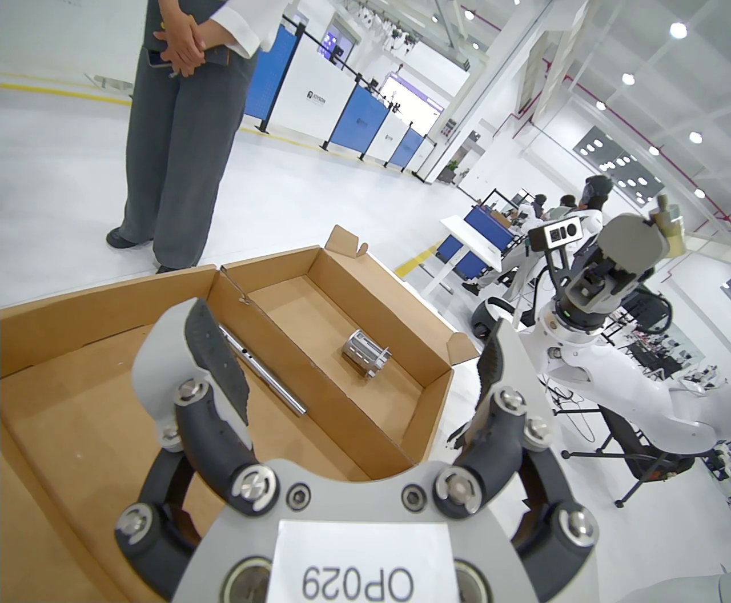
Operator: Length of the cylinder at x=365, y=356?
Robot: 66 millimeters
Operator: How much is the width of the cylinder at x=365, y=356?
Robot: 43 millimeters
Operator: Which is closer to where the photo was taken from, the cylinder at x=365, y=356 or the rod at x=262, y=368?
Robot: the rod
